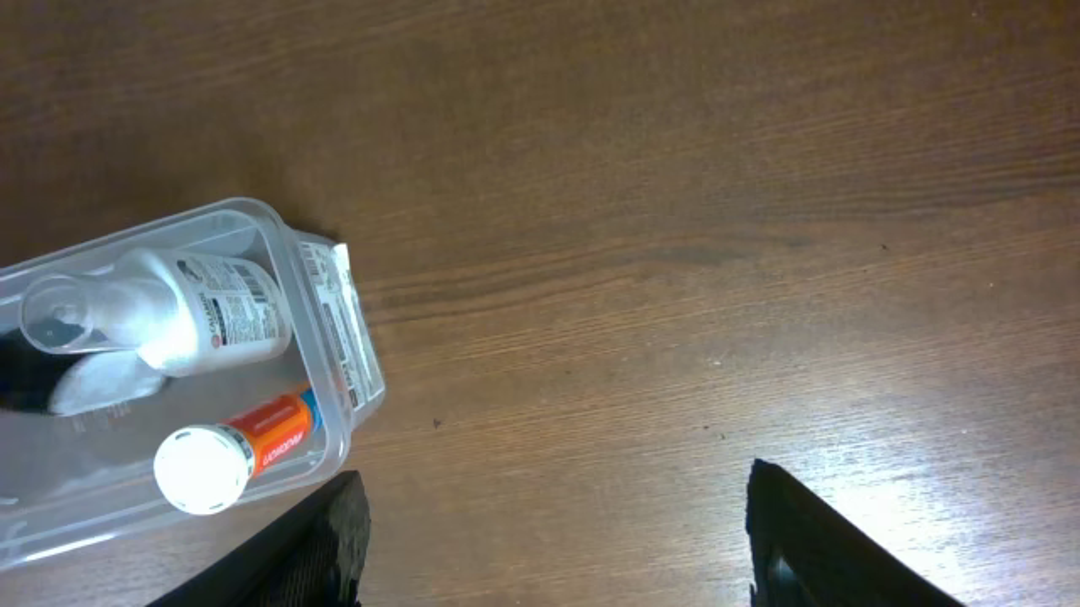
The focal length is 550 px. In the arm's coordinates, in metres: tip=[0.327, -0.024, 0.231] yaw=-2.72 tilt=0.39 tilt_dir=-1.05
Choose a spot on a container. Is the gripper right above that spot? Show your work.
Container: pixel (80, 494)
Going straight down, the gripper lands at: (553, 343)
Offset right in the picture ~ -0.312 m
Offset up in the picture ~ -0.104 m
Picture right, in the arm's axes = (cos(yaw), sin(yaw)) = (cos(-2.72), sin(-2.72)) = (-0.912, -0.409)
Picture up, in the arm's axes = (-sin(yaw), cos(yaw)) = (0.409, -0.912)
Move = offset right * picture right + offset up * picture up = -0.312 * (-0.912, -0.409) + (-0.104) * (0.409, -0.912) = (0.242, 0.222) m
Goal = tip + move = (0.327, -0.024) + (0.242, 0.222) = (0.569, 0.198) m
Distance to move = sqrt(0.242**2 + 0.222**2) = 0.328 m
Lined up (within 0.02 m)? 0.328 >= 0.02, so no
